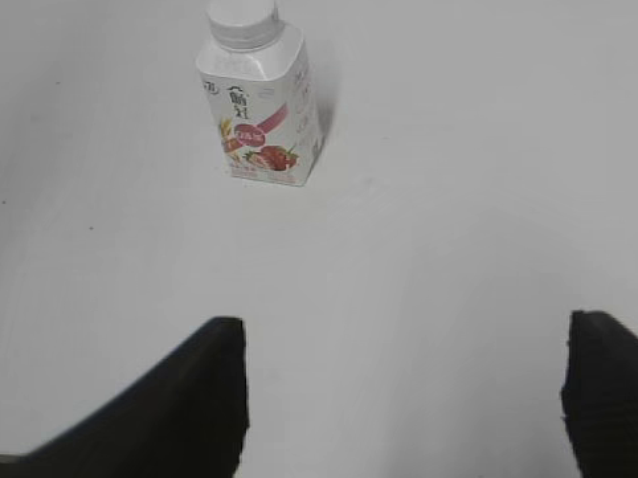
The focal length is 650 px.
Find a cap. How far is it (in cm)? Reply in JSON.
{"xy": [242, 16], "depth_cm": 36.0}
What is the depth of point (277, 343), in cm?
38.4
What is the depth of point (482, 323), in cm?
38.7
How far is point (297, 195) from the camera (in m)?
0.449
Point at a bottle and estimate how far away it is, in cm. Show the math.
Position in the image: (256, 107)
Edges: (208, 101), (311, 77)
Size in pixels = sqrt((311 - 208)^2 + (101 - 77)^2) = 106 px
Real size: about 6.4 cm
Distance = focal length * real size / size in pixels = 650 * 6.4 / 106 = 39.2 cm
